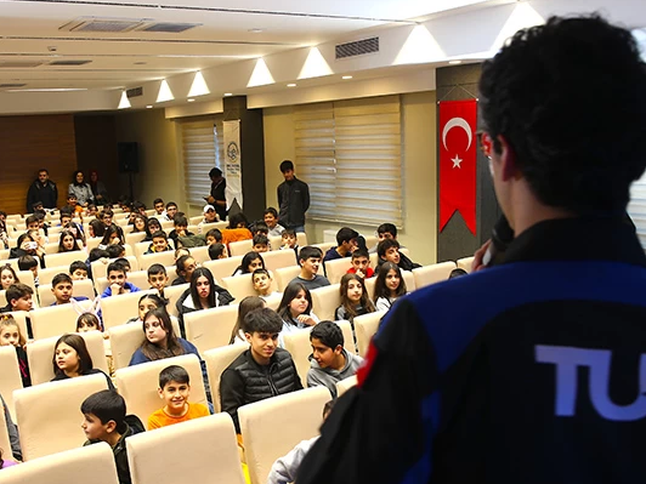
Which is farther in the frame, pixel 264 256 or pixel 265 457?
pixel 264 256

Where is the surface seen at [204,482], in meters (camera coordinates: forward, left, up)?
(3.34, 0.54, -1.10)

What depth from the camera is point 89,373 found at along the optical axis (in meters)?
4.78

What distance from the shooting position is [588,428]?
34.4 inches

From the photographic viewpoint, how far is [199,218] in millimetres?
13418

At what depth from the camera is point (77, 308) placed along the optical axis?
621cm

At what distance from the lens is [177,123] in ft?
56.0

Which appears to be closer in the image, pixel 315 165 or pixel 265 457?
pixel 265 457

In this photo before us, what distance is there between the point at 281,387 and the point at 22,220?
1121cm

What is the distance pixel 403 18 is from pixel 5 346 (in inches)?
211

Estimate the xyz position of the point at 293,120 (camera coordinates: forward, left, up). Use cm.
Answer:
(1313, 53, 212)

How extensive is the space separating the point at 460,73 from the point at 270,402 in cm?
607

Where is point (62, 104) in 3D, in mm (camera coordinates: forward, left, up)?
(16587, 5912, 3123)

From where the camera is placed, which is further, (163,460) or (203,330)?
(203,330)

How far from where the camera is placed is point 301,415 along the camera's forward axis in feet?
12.3

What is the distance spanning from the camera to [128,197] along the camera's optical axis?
18.4m

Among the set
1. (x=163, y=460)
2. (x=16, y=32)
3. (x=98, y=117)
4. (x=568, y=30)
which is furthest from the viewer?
(x=98, y=117)

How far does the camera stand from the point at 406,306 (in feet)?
2.88

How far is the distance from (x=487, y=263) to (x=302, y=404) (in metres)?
2.86

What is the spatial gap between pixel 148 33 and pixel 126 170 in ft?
36.4

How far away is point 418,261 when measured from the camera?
10822 mm

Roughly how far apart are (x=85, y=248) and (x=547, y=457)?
10045 mm

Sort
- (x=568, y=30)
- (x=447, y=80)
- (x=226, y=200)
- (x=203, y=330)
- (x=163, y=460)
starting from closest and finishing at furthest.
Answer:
1. (x=568, y=30)
2. (x=163, y=460)
3. (x=203, y=330)
4. (x=447, y=80)
5. (x=226, y=200)
